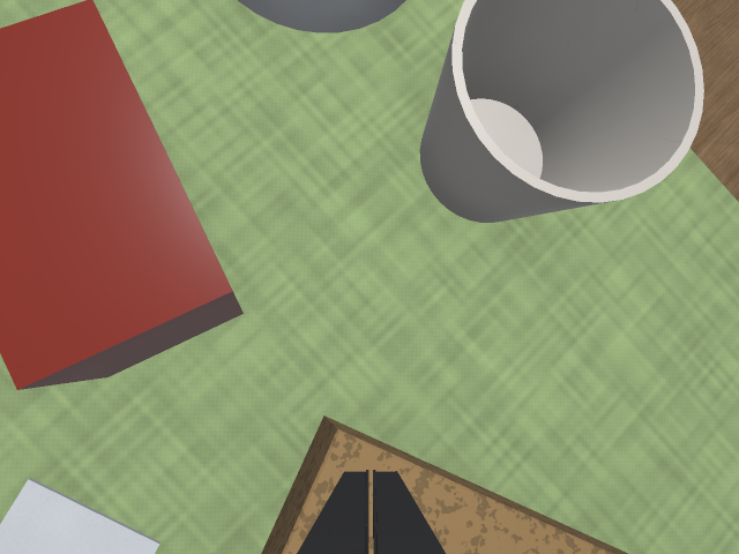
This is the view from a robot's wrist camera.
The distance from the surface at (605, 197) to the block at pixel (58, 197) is 145 mm.
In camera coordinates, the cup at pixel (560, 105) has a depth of 234 mm.
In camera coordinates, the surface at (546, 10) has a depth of 201 mm.
